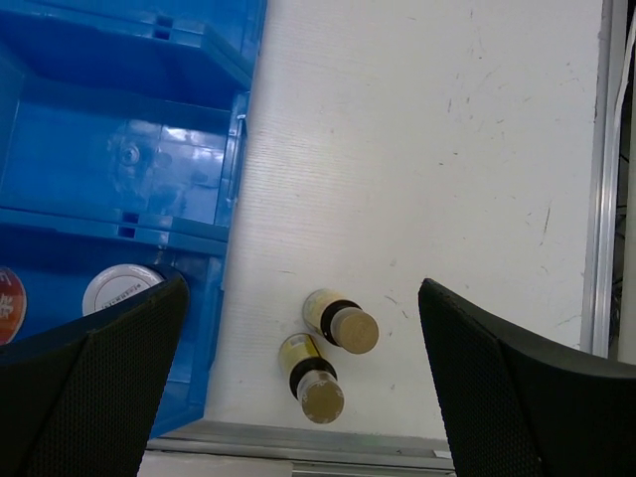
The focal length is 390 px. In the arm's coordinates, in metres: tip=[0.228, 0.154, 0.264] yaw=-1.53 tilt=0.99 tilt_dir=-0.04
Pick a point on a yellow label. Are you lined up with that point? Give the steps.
Yellow label: at (299, 348)
Going straight down, the gripper lands at: (281, 283)
Offset right in the picture ≈ 0.014 m
Offset up in the picture ≈ -0.055 m
Picture right, in the arm's axes = (cos(yaw), sin(yaw)) = (cos(-1.53), sin(-1.53)) = (0.041, -0.999)
Picture up, in the arm's axes = (-sin(yaw), cos(yaw)) = (0.999, 0.041)
Move = offset right * picture right + offset up * picture up = 0.014 * (0.041, -0.999) + (-0.055) * (0.999, 0.041) = (-0.054, -0.016) m
New position = tip + move = (0.228, 0.154) + (-0.054, -0.016) = (0.174, 0.138) m
Distance to move = sqrt((-0.054)^2 + (-0.016)^2) = 0.056 m
Lined up (within 0.02 m)? 0.056 >= 0.02, so no
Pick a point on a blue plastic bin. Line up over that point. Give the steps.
Blue plastic bin: at (124, 94)
Going straight down, the gripper lands at: (281, 283)
Offset right in the picture ≈ -0.162 m
Offset up in the picture ≈ 0.187 m
Picture right, in the arm's axes = (cos(yaw), sin(yaw)) = (cos(-1.53), sin(-1.53)) = (0.041, -0.999)
Picture up, in the arm's axes = (-sin(yaw), cos(yaw)) = (0.999, 0.041)
Move = offset right * picture right + offset up * picture up = -0.162 * (0.041, -0.999) + 0.187 * (0.999, 0.041) = (0.180, 0.170) m
New position = tip + move = (0.228, 0.154) + (0.180, 0.170) = (0.408, 0.324) m
Distance to move = sqrt(0.180^2 + 0.170^2) = 0.248 m
Lined up to begin with (within 0.02 m)? 0.248 >= 0.02, so no
